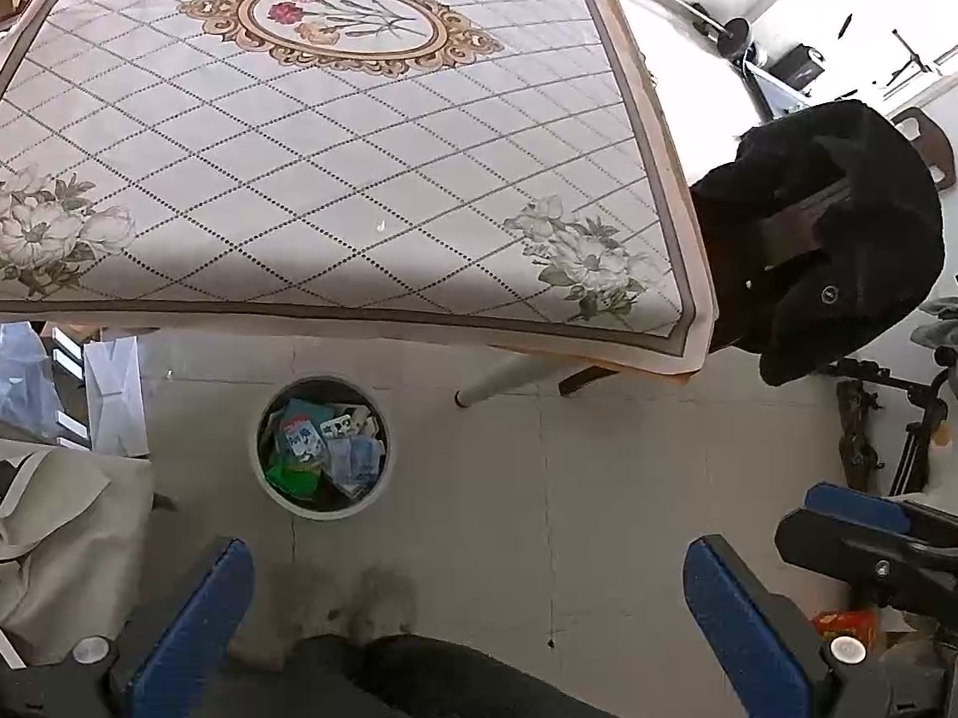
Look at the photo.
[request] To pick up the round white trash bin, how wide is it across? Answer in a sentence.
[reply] My estimate is 23.0 cm.
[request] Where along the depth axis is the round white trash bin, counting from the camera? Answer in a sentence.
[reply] That's 83.1 cm.
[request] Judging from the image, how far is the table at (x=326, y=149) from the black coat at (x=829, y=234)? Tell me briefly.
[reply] Looks like 102.0 cm.
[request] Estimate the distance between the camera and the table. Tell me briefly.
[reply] 44.6 cm, roughly.
